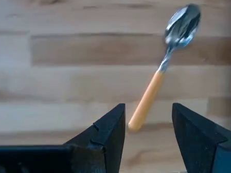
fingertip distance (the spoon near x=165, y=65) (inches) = 5.9
